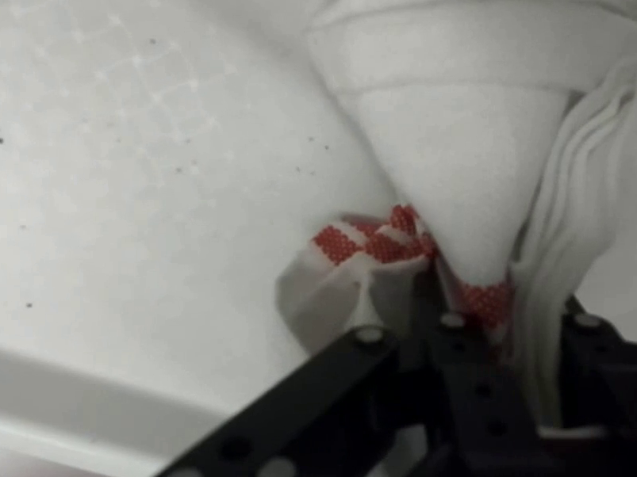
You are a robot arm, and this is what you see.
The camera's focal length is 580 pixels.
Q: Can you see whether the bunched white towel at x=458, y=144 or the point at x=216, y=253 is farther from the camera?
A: point at x=216, y=253
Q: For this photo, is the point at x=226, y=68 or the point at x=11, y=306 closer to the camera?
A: point at x=226, y=68
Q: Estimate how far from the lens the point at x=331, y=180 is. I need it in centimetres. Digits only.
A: 18.0
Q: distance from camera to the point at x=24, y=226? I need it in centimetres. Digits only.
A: 18.9
